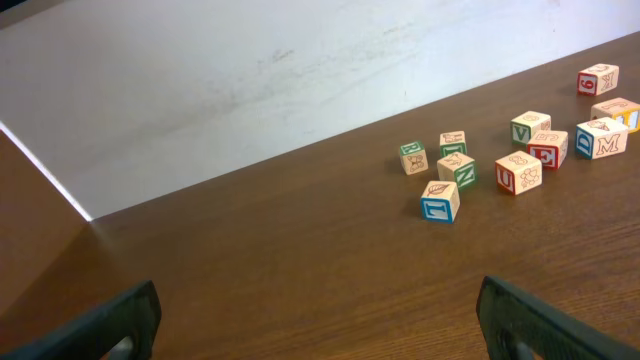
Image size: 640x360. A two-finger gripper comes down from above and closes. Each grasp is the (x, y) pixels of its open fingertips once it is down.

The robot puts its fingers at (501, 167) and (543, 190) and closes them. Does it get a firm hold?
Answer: Yes

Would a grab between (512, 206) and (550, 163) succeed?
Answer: No

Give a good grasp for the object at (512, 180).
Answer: [[480, 181], [559, 181]]

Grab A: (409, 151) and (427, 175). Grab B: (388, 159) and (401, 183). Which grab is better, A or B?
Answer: A

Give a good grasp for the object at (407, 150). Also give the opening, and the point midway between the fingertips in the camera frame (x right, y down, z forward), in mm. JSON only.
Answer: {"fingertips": [[395, 168], [433, 158]], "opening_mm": 52, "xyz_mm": [126, -24, 440]}

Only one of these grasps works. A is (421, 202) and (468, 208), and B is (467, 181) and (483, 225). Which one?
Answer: A

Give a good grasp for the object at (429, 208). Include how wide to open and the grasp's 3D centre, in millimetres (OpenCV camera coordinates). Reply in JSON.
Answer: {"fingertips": [[413, 197], [477, 221]], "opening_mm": 81, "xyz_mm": [131, 30, 349]}

